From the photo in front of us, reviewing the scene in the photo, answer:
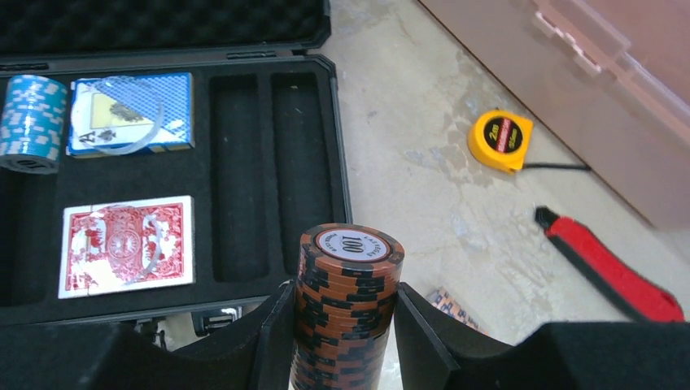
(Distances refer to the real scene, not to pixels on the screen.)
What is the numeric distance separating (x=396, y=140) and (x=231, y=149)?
0.522ft

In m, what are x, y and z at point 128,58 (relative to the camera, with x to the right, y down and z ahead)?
(-0.191, -0.120, 0.299)

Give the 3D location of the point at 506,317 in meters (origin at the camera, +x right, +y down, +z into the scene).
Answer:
(0.142, 0.108, 0.320)

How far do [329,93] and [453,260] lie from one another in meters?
0.189

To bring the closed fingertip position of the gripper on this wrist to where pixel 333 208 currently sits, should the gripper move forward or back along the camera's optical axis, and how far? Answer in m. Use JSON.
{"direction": "forward", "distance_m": 0.140}

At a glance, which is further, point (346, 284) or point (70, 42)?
point (70, 42)

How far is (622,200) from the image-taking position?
1.177 ft

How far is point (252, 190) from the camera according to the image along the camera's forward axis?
0.299 m

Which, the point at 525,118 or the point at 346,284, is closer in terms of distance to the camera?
the point at 346,284

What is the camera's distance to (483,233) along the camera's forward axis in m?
0.339

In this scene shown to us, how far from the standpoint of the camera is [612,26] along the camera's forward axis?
0.255 metres

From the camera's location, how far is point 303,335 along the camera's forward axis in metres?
0.125

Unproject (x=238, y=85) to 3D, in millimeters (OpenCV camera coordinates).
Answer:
(-101, -102, 315)

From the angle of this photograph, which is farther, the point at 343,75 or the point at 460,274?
the point at 343,75

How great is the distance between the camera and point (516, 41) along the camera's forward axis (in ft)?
1.061

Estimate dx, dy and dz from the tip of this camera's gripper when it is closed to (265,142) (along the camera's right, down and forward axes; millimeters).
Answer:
(-67, -82, 142)

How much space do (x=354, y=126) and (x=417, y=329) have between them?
0.960 feet

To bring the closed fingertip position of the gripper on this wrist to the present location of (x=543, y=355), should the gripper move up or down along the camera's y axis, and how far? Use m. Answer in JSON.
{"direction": "up", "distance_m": 0.020}

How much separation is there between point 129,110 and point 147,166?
0.045 m

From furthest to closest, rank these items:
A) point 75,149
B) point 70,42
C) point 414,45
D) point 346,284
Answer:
point 414,45, point 70,42, point 75,149, point 346,284

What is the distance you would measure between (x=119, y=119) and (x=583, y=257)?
41.5 centimetres

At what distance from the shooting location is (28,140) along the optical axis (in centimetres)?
25.9

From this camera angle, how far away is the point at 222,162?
0.302 metres

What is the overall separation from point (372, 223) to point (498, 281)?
0.130 m

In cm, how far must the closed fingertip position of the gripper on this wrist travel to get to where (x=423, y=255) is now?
19.6

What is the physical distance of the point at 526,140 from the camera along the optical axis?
345 mm

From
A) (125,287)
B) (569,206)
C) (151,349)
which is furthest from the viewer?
(569,206)
